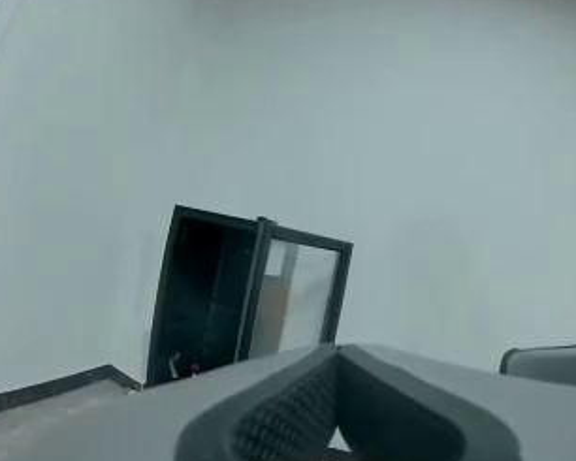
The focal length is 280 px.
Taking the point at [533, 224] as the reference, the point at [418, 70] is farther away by 22 centimeters.
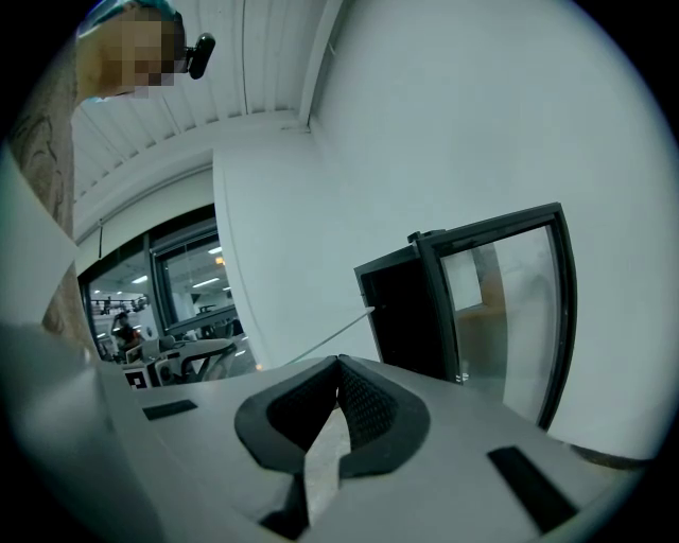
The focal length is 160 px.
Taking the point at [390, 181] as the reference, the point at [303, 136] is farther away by 54 centimeters.
